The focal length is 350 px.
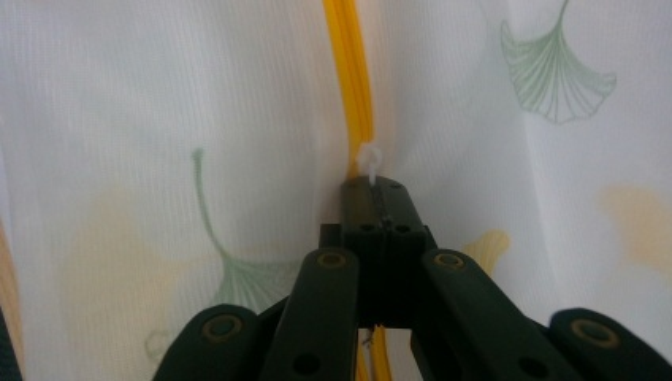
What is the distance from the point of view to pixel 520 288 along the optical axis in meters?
0.139

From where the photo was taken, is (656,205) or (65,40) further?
(656,205)

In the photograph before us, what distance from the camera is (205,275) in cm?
12.2

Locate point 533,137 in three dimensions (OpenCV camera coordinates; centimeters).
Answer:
(7.8, -2.1, 13.5)

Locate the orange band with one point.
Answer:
(354,78)

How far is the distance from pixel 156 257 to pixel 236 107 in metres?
0.063

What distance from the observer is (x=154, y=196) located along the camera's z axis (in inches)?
4.52

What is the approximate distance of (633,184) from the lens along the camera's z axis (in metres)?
0.146

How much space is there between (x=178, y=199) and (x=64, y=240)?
0.125 ft

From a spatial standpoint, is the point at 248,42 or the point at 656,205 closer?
the point at 248,42

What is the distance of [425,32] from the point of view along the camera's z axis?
123mm

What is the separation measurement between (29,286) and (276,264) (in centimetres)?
7.1

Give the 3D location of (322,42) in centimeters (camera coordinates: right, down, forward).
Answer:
(-0.4, -4.1, 9.6)

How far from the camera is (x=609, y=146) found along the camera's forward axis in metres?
0.142

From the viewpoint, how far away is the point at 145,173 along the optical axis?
114mm

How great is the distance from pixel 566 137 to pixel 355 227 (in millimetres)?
110

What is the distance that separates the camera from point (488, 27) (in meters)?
0.128

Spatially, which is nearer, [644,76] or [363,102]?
[363,102]
